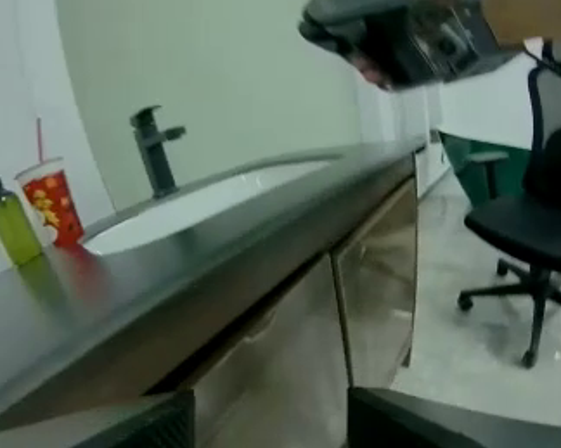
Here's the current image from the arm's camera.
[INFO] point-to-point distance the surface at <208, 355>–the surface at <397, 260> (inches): 17.0
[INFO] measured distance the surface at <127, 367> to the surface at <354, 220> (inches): 11.5
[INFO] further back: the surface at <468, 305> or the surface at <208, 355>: surface at <468, 305>
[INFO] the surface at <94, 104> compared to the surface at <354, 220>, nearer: surface at <354, 220>
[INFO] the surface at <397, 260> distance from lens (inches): 19.6
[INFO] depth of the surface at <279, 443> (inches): 10.0
